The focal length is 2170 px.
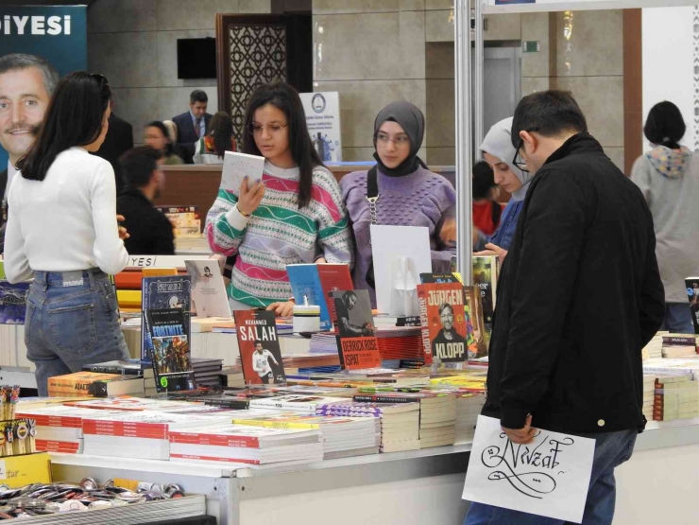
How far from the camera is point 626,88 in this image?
44.2ft

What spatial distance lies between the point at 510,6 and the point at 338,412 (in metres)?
1.99

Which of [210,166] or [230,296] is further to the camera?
[210,166]

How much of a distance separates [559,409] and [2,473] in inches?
46.1

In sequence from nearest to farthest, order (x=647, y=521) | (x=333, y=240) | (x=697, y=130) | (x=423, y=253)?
1. (x=647, y=521)
2. (x=423, y=253)
3. (x=333, y=240)
4. (x=697, y=130)

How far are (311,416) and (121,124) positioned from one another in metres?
9.60

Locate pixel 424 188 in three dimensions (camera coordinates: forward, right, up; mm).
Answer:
(8411, 291, 286)

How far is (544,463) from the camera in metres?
4.66

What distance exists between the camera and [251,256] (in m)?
7.84

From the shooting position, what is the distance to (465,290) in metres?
6.24

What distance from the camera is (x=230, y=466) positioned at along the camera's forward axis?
425 centimetres

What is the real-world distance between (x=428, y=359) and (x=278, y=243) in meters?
1.87

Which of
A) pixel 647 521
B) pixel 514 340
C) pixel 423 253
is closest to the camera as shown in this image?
pixel 514 340

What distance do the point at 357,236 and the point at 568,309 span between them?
12.0 ft

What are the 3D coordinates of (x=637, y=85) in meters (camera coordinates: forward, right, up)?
(12.59, 1.67, 1.03)

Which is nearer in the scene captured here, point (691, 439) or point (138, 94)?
point (691, 439)

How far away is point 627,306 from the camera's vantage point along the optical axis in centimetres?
466

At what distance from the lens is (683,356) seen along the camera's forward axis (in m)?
6.81

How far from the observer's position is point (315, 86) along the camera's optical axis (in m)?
22.5

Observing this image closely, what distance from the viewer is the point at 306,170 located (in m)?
7.90

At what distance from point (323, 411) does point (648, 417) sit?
1130 millimetres

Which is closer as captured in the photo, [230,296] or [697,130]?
[230,296]

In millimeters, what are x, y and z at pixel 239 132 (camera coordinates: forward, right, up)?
(25897, -1315, 1546)
